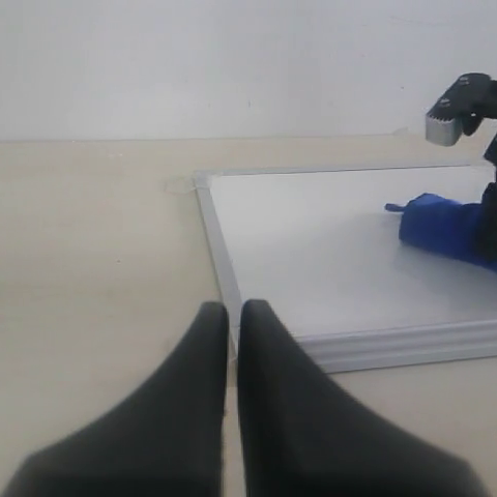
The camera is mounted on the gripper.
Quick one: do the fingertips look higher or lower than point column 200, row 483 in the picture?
higher

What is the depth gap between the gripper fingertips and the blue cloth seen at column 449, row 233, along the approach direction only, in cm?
31.4

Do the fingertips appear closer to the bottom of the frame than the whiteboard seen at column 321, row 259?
yes

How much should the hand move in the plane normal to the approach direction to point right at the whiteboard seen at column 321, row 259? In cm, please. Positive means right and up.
[7.3, -11.3]

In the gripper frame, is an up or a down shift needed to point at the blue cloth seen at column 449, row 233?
down

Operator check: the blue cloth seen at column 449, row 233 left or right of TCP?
right

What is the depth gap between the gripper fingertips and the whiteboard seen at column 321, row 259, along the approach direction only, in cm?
30.8

